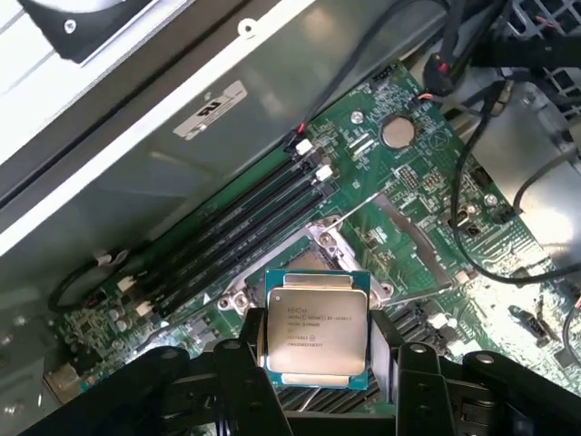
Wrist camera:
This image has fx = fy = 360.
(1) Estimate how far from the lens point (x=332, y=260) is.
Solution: 9.4 inches
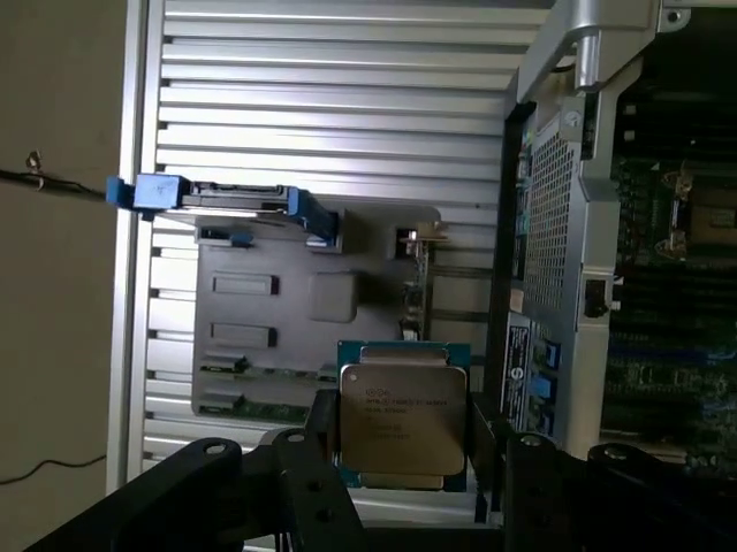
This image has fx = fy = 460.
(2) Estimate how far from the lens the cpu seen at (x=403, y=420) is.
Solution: 5.4 inches
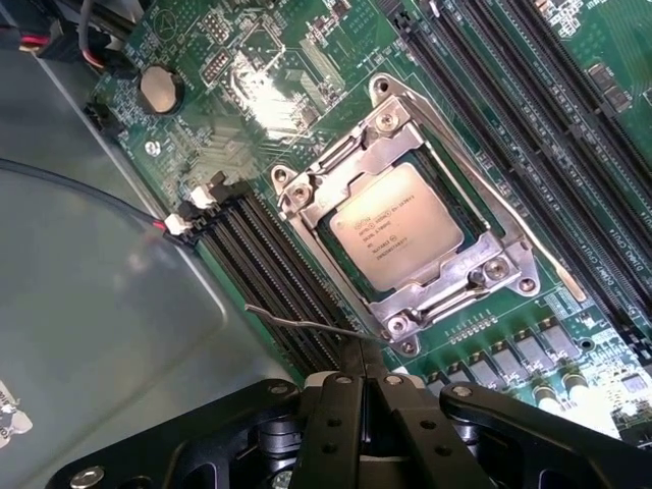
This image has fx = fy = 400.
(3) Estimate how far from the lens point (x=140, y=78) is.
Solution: 7.5 inches
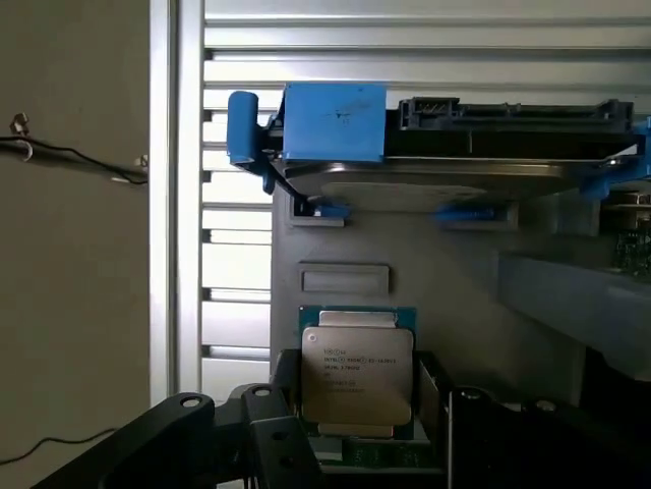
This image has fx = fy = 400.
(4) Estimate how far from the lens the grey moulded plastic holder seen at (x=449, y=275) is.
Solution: 9.8 inches
